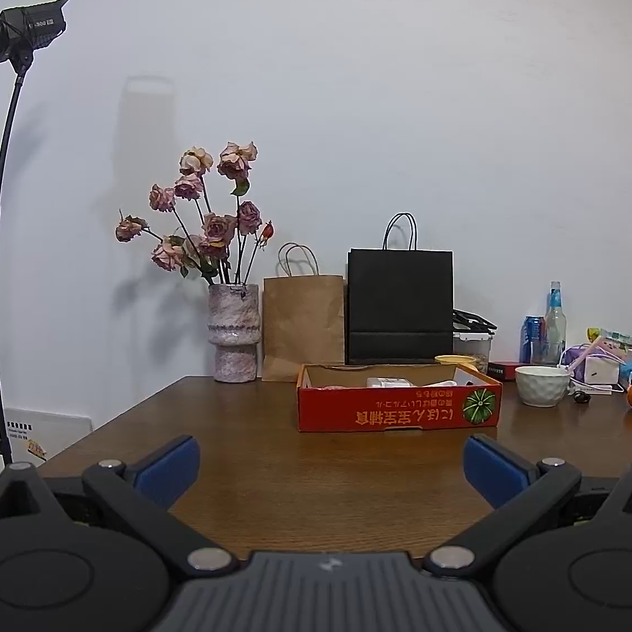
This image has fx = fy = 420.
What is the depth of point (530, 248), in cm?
108.8
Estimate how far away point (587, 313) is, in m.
1.104
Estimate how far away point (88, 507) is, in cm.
8.1
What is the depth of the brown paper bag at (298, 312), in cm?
109.7
